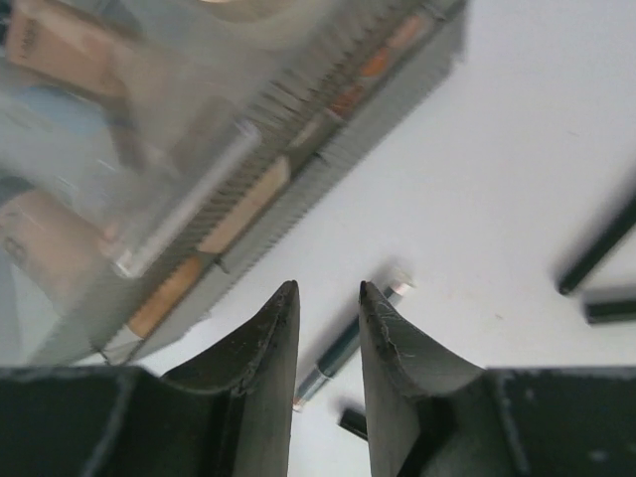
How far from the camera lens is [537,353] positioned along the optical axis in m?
0.256

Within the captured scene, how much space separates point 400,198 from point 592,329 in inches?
5.45

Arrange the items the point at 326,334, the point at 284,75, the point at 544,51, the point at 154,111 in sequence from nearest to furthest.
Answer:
the point at 284,75, the point at 154,111, the point at 544,51, the point at 326,334

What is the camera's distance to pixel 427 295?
274mm

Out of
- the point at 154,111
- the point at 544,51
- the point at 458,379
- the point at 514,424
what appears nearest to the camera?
the point at 514,424

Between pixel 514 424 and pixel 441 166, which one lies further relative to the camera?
pixel 441 166

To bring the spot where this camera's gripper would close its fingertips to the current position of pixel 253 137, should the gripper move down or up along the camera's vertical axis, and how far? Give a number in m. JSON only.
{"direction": "up", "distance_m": 0.050}

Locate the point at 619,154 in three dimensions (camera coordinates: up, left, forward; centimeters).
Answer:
(4.8, -17.1, 23.4)

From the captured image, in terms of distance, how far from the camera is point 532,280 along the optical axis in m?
0.254

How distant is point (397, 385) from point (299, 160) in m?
0.151

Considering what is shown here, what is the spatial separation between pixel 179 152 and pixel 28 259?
0.089m

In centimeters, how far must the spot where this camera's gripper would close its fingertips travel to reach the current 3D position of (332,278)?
14.4

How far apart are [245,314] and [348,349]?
8.3 centimetres

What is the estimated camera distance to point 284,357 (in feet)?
0.320

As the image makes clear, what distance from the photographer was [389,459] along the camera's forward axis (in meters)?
0.068

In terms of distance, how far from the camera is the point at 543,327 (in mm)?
254

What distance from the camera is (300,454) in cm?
31.2

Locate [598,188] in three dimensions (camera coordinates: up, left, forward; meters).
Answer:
(0.029, -0.162, 0.239)

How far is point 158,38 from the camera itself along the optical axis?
6.12 inches

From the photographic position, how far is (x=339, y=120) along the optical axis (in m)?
0.197

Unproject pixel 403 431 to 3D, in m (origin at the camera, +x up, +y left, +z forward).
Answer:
(-0.025, -0.011, 0.053)

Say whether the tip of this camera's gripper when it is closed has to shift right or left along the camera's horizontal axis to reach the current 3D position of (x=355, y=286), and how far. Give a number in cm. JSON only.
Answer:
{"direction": "right", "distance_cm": 2.2}

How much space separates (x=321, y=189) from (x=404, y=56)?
95 millimetres

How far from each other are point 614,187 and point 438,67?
0.122 meters

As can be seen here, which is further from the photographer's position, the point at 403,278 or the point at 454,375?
the point at 403,278

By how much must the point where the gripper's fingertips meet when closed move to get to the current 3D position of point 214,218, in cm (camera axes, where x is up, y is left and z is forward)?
(2.7, 4.8, 3.5)

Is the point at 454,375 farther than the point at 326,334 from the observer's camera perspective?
No
